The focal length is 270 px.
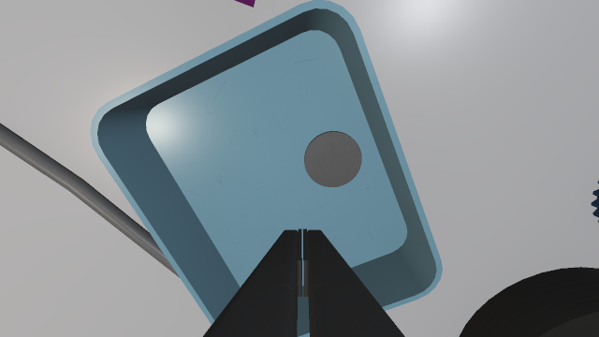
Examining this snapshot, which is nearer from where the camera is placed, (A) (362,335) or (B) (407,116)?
(A) (362,335)

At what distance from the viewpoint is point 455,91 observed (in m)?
0.106

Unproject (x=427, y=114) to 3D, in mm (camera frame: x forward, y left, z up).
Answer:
(108, -51, 22)

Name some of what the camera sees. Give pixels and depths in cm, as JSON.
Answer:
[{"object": "tray", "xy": [247, 166], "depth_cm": 11.1}, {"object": "coin", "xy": [332, 159], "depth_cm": 10.8}]

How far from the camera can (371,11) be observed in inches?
3.86

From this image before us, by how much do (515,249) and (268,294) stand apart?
11.9 cm

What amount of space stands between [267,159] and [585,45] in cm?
12.8

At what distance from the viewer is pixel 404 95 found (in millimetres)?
106

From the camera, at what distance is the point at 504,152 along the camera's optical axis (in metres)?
0.112

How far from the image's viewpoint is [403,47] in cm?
10.1

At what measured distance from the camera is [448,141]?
11.1 cm

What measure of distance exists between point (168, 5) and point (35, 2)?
48 millimetres

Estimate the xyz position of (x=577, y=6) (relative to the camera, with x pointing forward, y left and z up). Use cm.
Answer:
(9.7, -10.0, 5.9)

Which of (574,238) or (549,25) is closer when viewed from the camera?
(549,25)

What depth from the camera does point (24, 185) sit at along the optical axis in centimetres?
11.7

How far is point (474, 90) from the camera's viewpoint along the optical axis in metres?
0.105

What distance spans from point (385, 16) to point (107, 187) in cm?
13.3
